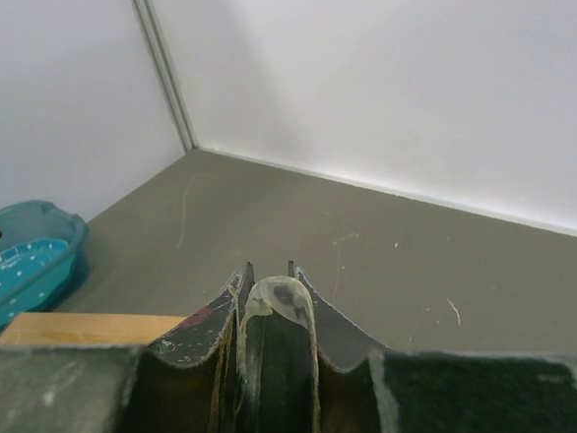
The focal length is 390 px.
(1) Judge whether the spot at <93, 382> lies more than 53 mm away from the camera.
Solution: nope
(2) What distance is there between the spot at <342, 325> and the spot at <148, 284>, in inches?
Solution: I get 21.9 in.
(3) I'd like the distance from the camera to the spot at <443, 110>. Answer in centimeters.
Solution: Close to 59.1 cm.
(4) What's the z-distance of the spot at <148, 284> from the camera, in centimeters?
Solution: Maybe 59.4 cm.
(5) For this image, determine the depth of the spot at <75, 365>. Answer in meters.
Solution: 0.032 m, roughly.
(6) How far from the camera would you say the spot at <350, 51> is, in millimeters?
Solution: Its depth is about 620 mm.
